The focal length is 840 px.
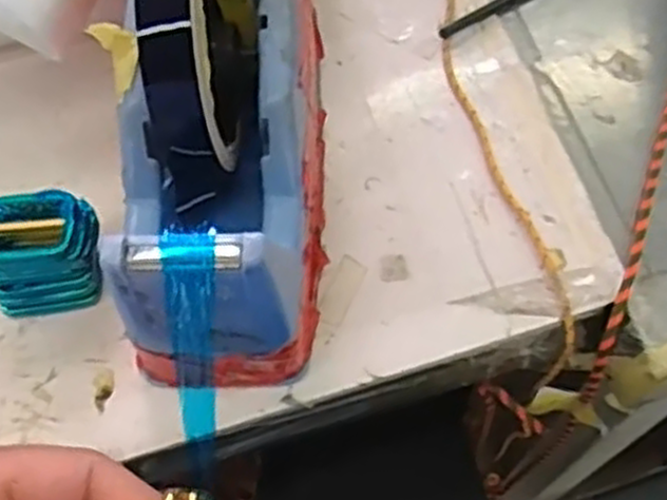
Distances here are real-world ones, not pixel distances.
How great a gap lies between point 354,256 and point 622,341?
0.406 ft

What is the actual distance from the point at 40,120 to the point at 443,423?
11.52 inches

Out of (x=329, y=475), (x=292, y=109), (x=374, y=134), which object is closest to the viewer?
(x=292, y=109)

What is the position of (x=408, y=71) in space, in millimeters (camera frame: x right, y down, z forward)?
(38, -90, 425)

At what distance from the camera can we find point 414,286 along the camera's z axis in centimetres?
37.4

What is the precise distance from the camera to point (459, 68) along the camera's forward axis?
0.418m

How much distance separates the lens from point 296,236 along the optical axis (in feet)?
1.100

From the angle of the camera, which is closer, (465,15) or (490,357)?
(490,357)

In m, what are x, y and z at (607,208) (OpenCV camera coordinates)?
(0.125, -0.019, 0.380)

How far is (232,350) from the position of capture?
0.329 m

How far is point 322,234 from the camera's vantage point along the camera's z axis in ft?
1.267

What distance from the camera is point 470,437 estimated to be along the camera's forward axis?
0.519 metres

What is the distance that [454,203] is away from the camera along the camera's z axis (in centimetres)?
39.1

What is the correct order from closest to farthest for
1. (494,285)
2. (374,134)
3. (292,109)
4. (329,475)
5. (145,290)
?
(145,290), (292,109), (494,285), (374,134), (329,475)

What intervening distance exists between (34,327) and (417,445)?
25.2cm

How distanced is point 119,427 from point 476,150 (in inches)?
8.06

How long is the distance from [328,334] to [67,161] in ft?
0.515

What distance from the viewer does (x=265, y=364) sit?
33.7 cm

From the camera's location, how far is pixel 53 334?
37.3 cm

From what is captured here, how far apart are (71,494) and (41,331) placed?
112 millimetres

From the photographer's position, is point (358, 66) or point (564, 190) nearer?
point (564, 190)

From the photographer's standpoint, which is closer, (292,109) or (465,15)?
(292,109)

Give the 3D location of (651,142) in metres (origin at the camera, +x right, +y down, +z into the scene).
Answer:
(0.149, -0.050, 0.393)
